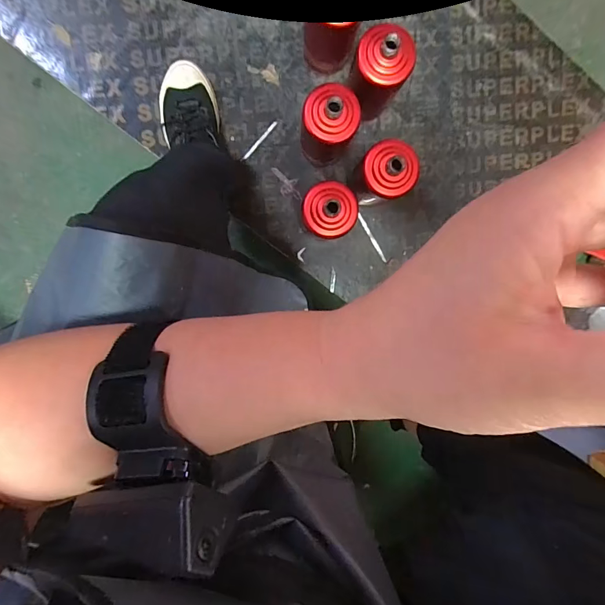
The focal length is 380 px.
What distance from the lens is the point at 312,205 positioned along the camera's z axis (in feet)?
1.802

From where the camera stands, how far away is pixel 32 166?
0.774 m

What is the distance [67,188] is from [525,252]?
0.884 m

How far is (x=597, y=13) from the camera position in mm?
789

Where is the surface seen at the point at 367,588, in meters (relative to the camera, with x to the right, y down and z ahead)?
(0.049, 0.217, 0.289)

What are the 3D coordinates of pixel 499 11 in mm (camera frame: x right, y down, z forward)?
(351, -518, 679)

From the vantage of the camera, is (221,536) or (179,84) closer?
(221,536)

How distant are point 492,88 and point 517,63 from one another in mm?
59

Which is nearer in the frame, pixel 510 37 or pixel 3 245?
pixel 510 37

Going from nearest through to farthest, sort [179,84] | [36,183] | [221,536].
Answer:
[221,536] → [179,84] → [36,183]

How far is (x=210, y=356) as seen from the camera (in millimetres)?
152

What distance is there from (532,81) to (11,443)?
89.5 cm

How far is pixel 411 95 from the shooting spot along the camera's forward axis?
694mm

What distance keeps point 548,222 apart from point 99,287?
22.3 cm

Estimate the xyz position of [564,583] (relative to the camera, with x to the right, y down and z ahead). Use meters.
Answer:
(0.201, 0.216, 0.293)

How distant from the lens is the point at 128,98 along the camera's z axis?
671mm

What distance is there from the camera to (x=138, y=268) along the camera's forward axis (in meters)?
0.226

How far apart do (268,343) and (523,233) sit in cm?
9.4

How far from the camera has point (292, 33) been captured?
26.53 inches

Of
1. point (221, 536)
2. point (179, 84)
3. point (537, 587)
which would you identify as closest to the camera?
point (221, 536)

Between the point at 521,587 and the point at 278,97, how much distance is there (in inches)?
29.21

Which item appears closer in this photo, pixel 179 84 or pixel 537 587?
pixel 537 587

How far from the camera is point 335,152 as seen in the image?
2.231ft
